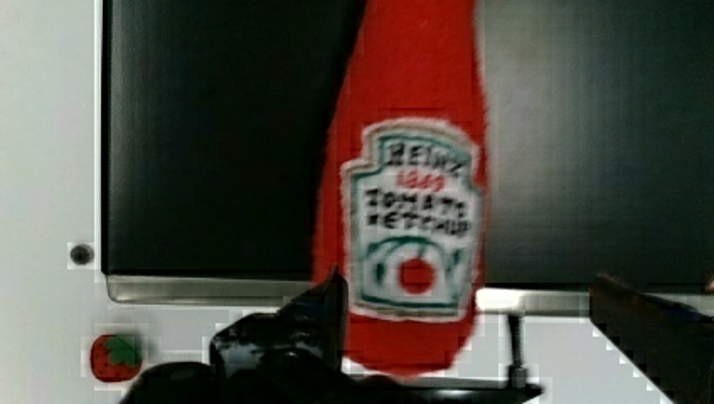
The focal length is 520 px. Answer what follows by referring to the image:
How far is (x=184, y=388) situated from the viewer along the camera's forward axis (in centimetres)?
9.1

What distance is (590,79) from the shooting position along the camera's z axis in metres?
0.30

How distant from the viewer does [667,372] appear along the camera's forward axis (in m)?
0.13

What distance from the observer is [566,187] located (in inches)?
11.67

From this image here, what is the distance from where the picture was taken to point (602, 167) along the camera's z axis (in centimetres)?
29.6

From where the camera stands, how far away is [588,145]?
0.30 metres

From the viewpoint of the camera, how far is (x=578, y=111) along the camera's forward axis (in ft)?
0.97

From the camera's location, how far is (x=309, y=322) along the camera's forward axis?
0.395 ft

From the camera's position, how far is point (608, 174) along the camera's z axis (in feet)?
0.97
